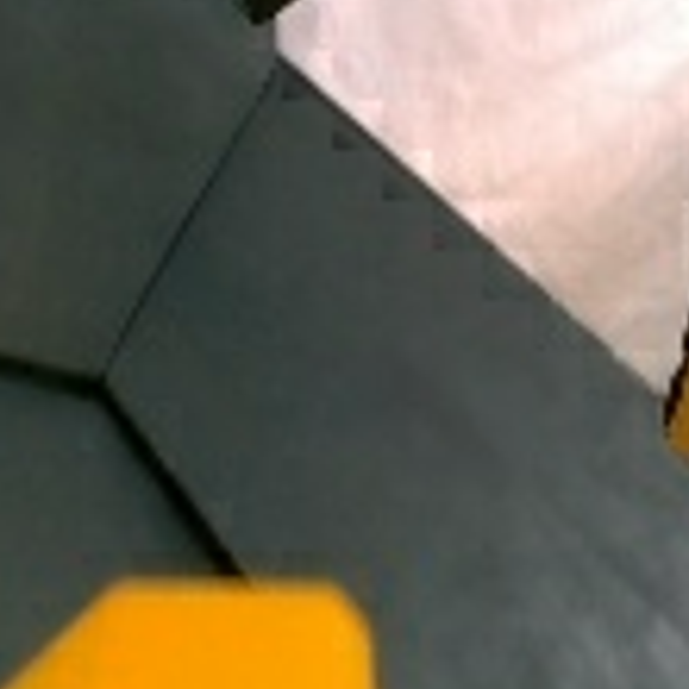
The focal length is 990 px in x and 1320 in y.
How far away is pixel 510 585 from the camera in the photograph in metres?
0.410

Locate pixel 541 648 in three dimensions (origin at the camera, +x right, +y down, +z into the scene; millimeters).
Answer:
(81, 93, 394)

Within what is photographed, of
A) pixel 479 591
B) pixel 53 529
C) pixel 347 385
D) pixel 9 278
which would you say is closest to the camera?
pixel 53 529

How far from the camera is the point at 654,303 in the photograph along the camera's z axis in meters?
0.585

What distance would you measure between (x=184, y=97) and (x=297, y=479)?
0.196m

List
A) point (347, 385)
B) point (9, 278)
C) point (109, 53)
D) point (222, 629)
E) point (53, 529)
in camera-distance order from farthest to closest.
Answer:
point (109, 53) > point (347, 385) > point (9, 278) > point (53, 529) > point (222, 629)

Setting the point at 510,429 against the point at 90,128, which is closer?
the point at 510,429

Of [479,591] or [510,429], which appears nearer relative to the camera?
[479,591]

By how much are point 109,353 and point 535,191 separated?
0.305 m

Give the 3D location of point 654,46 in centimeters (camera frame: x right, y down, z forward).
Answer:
(20.4, -14.6, 63.1)

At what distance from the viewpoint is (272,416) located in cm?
46.5

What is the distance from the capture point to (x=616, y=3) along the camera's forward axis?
65.5 cm

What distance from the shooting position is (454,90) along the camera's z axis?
708 mm

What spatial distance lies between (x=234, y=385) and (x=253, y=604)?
1.024 ft

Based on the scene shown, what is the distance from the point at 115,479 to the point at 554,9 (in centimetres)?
41.2

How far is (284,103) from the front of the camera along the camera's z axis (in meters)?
0.598

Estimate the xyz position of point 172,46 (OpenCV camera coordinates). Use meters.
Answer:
(-0.094, -0.123, 0.551)

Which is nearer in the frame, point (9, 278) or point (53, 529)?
point (53, 529)

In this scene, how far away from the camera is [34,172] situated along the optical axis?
0.463m

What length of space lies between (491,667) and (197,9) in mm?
334

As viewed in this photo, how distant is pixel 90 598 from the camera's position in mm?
358

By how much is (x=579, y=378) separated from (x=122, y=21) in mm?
272

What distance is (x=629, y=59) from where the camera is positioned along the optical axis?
63.9 centimetres
